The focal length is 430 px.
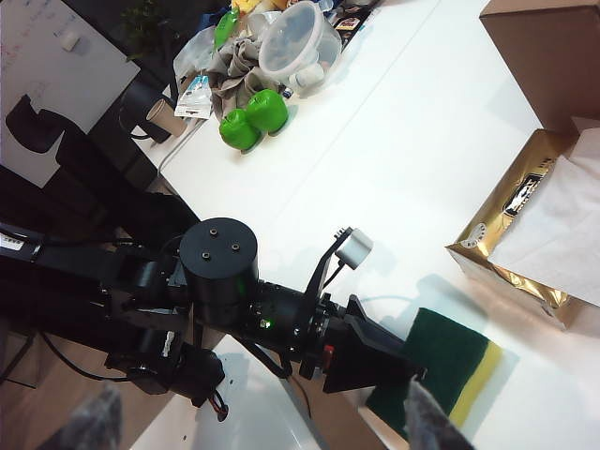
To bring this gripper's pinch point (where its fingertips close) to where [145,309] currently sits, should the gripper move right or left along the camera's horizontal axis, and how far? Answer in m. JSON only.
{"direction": "left", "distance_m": 0.129}

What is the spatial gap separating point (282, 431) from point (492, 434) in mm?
223

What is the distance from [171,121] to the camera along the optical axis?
1.297m

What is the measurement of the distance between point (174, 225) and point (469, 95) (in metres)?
1.549

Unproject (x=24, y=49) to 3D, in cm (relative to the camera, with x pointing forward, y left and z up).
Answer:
(289.0, 190.4, 118.4)

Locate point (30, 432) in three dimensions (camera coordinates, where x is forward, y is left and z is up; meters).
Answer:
(2.812, 1.820, -1.384)

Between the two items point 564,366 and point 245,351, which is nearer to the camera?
point 564,366

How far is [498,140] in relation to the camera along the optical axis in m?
0.468

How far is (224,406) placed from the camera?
537mm

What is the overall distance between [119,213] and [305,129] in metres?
1.213

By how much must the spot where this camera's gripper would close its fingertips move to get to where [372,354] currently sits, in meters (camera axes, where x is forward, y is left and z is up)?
(0.249, -0.063, -0.069)

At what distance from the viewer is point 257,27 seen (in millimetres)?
1024

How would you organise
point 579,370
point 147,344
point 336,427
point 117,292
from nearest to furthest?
point 579,370, point 117,292, point 336,427, point 147,344

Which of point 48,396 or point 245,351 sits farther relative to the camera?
point 48,396

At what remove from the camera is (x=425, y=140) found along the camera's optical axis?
0.547 m

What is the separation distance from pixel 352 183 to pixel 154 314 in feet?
1.098

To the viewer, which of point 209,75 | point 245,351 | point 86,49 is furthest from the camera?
point 86,49

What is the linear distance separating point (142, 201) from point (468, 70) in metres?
1.518

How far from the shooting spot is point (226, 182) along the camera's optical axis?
899mm

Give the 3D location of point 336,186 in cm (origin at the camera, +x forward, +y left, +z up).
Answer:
(62.5, -4.5, 5.5)

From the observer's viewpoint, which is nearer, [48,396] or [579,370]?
[579,370]

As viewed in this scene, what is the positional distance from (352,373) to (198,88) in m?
1.091

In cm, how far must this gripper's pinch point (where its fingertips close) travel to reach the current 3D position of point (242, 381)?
48.1

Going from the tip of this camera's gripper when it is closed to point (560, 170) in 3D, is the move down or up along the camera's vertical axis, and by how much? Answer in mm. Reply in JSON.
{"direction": "up", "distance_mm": 78}

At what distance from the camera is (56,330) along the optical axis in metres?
0.441

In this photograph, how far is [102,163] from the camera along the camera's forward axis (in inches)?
66.29

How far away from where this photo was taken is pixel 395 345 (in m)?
0.385
